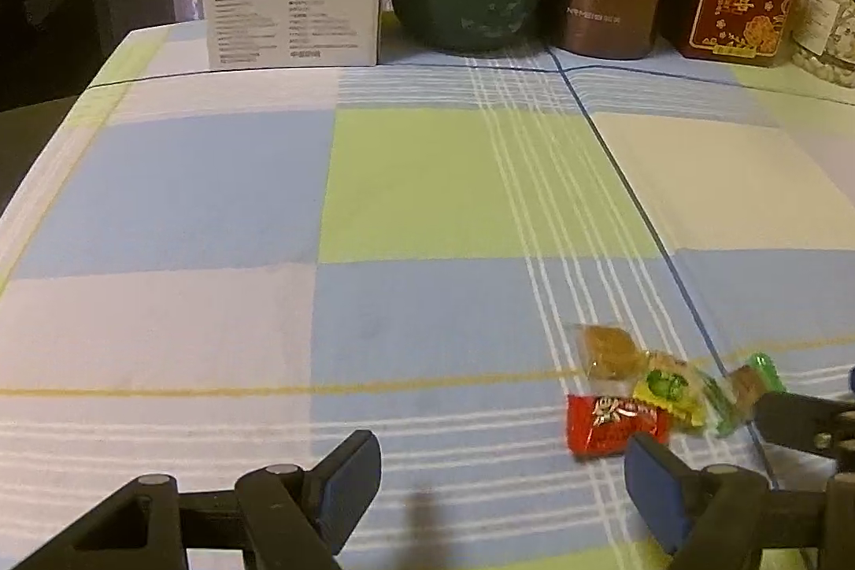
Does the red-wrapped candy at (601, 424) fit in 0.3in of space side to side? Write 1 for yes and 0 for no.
0
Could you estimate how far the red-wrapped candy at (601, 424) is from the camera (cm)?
Maybe 20.7cm.
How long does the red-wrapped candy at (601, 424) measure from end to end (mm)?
Roughly 38mm at its longest.
